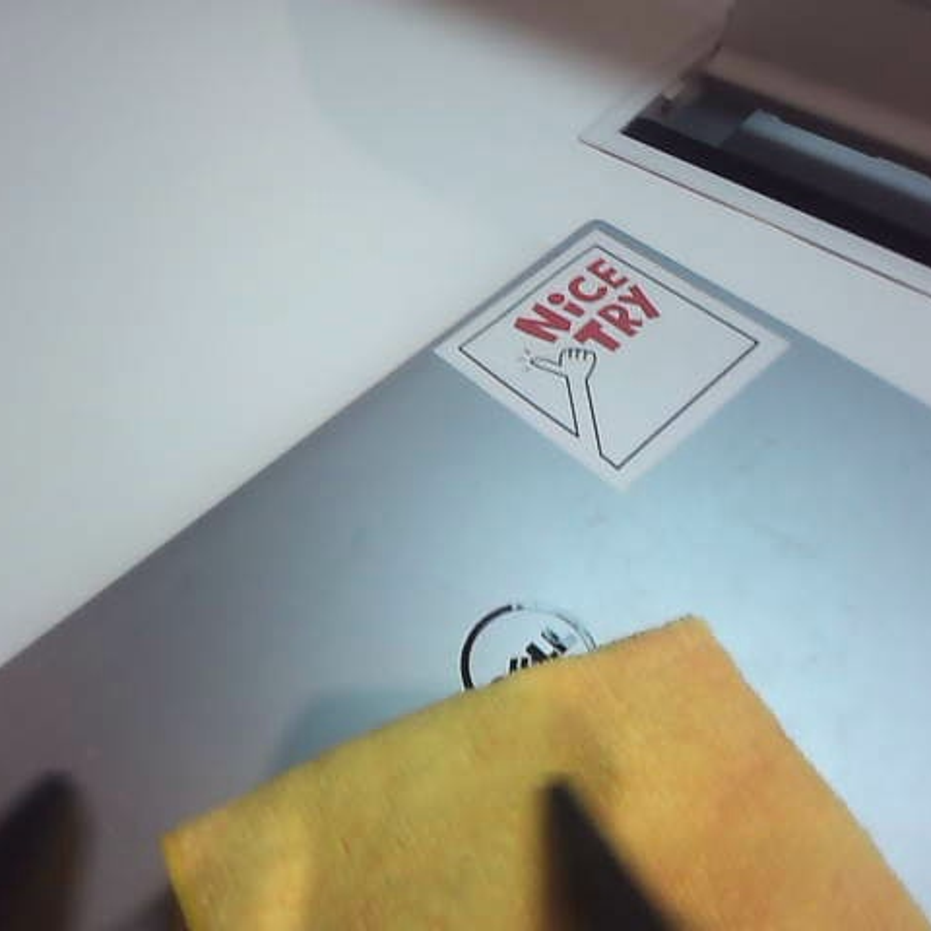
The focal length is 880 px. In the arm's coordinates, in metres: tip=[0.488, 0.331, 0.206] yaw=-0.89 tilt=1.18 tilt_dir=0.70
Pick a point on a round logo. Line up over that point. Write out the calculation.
Round logo: pixel (528, 646)
Going straight down, the gripper lands: below the picture
Error right in the picture ~ 0.040 m
Error up in the picture ~ 0.084 m
Picture right, in the arm's axes = (cos(yaw), sin(yaw)) = (cos(-0.89), sin(-0.89)) = (0.629, -0.777)
Picture up, in the arm's axes = (-sin(yaw), cos(yaw)) = (0.777, 0.629)
Move = error right * picture right + error up * picture up = 0.040 * (0.629, -0.777) + 0.084 * (0.777, 0.629) = (0.090, 0.022) m
Target = tip + move = (0.488, 0.331) + (0.090, 0.022) = (0.578, 0.353) m
Distance to move = sqrt(0.090**2 + 0.022**2) = 0.093 m
Lined up before moving (within 0.02 m)? 0.093 >= 0.02, so no
